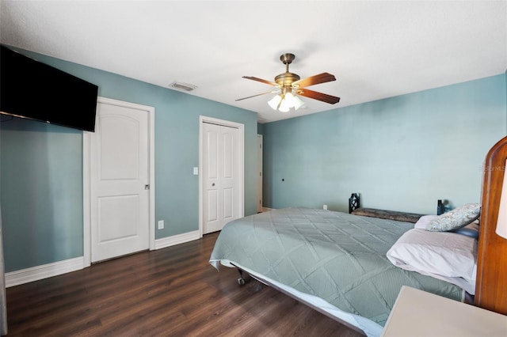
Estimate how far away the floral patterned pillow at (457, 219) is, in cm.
155.6
